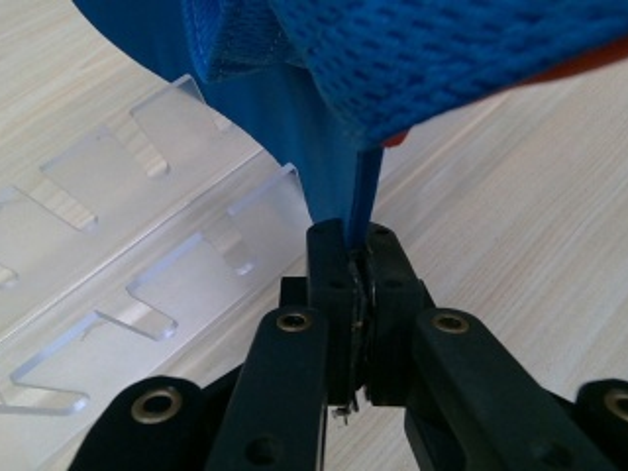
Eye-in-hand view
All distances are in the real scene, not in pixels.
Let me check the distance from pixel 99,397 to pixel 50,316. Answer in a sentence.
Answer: A straight line from pixel 99,397 to pixel 50,316 would be 0.061m long.
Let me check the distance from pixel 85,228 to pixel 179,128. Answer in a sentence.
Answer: A straight line from pixel 85,228 to pixel 179,128 would be 0.061m long.
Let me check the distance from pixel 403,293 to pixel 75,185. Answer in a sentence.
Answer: A straight line from pixel 403,293 to pixel 75,185 would be 0.145m long.
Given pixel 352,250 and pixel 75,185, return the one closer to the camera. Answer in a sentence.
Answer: The nearer to the camera, of pixel 352,250 and pixel 75,185, is pixel 352,250.
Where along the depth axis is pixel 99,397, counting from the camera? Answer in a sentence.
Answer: Pixel 99,397 sits 0.158m from the camera.
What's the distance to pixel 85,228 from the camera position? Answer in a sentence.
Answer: From where the picture was taken, pixel 85,228 is about 0.186m away.
